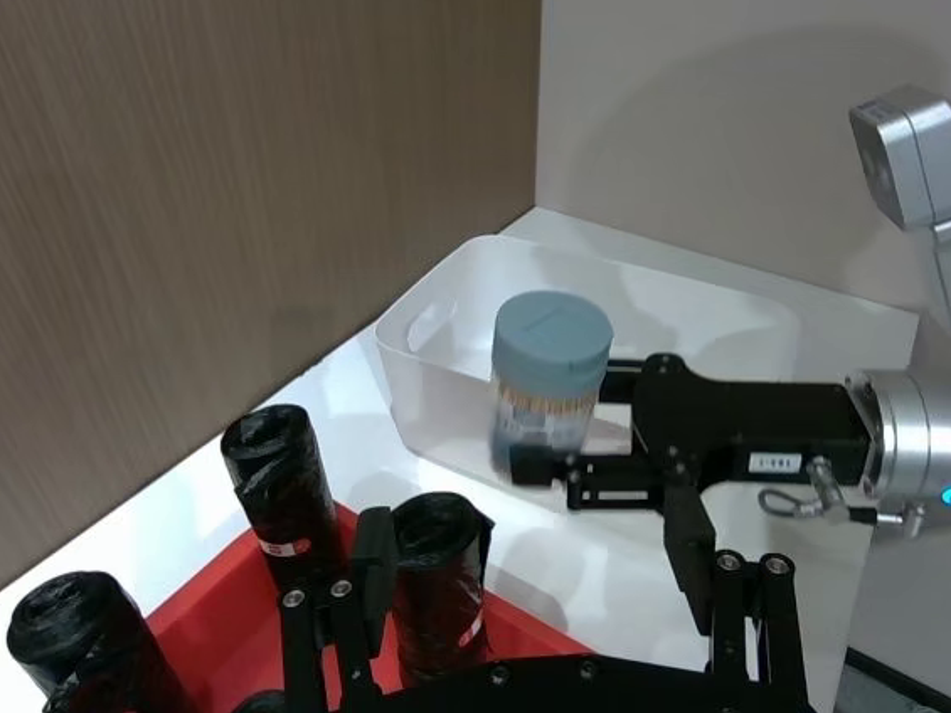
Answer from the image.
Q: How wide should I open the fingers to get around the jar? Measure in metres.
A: 0.045
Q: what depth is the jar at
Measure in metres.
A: 0.275
